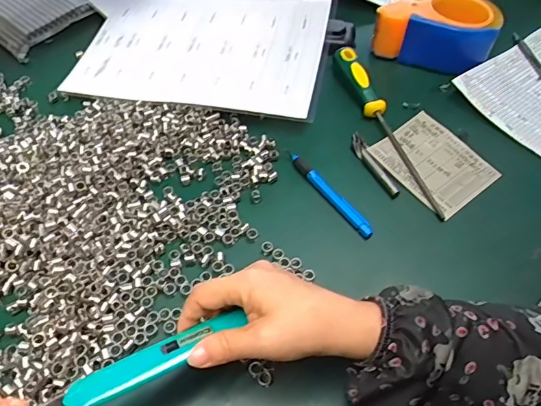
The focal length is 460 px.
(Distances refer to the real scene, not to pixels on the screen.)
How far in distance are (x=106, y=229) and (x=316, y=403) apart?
0.241 m

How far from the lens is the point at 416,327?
0.961 feet

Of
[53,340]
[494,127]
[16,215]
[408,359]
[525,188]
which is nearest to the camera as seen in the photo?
[408,359]

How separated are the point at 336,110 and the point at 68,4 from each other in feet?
1.367

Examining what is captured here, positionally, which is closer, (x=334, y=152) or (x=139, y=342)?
(x=139, y=342)

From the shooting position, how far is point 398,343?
0.292m

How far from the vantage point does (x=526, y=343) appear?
30.2cm

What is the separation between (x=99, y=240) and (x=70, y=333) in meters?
0.087

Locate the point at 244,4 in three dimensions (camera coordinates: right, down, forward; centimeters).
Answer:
(-3.6, -27.2, 62.7)

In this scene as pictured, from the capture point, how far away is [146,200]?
452mm

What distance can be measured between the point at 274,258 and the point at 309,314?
130 mm

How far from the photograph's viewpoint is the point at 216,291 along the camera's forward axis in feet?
1.006

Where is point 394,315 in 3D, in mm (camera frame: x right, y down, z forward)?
(82, 74, 301)

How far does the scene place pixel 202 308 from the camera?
0.312 meters

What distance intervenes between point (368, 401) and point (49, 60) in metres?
0.567

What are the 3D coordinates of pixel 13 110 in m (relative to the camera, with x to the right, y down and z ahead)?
(-0.301, -0.108, 0.535)

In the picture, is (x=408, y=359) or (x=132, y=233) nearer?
(x=408, y=359)

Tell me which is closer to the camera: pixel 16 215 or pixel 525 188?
pixel 16 215

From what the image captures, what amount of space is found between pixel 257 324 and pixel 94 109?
1.151ft

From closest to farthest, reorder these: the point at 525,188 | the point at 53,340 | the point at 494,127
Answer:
1. the point at 53,340
2. the point at 525,188
3. the point at 494,127

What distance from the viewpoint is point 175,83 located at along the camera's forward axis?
0.536 m

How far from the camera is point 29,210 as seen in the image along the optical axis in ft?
1.404

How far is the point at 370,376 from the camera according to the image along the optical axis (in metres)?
0.307
